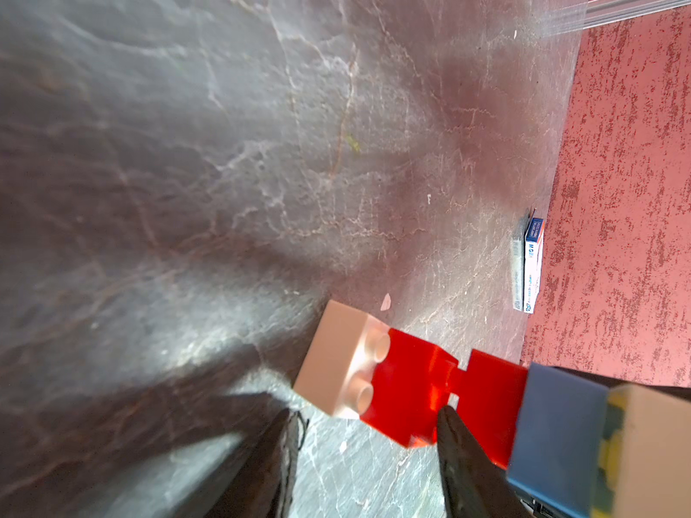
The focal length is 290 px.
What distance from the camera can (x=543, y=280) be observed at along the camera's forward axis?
65.7cm

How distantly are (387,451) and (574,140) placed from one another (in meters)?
0.749

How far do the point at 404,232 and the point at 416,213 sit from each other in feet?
0.046

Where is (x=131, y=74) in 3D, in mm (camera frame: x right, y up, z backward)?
(-39, 32, -57)

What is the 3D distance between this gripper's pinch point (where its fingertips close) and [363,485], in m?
0.084

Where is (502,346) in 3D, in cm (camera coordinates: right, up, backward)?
(23.4, -12.2, -41.7)

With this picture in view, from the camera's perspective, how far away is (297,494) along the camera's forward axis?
11.3 centimetres

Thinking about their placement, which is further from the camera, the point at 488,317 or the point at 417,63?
the point at 488,317

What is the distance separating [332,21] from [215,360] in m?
0.098

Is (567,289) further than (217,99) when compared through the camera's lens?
Yes

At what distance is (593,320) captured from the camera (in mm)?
606

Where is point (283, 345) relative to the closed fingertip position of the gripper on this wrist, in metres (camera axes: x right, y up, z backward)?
(-0.027, 0.024, 0.000)

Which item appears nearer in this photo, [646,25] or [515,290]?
[515,290]

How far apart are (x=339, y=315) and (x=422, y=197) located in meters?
0.081

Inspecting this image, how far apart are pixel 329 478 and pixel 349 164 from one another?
12.4 cm

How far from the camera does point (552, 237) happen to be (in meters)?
0.645

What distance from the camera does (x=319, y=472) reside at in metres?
0.122

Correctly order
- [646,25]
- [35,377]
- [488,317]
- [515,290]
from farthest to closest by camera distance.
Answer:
[646,25], [515,290], [488,317], [35,377]

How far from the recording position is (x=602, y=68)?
1.903 feet

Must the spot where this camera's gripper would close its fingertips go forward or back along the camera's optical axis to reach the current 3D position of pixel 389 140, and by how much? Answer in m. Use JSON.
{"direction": "forward", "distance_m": 0.026}

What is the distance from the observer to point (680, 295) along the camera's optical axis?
518 mm

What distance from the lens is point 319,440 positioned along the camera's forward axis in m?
0.118

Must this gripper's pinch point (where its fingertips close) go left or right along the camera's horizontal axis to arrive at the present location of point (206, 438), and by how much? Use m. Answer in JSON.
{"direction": "left", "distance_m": 0.044}

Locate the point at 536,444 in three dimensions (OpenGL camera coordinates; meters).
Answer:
(0.053, -0.048, -0.078)

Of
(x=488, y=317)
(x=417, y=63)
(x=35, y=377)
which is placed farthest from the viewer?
(x=488, y=317)

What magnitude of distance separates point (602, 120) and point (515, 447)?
2.564 feet

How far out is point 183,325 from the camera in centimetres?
7.1
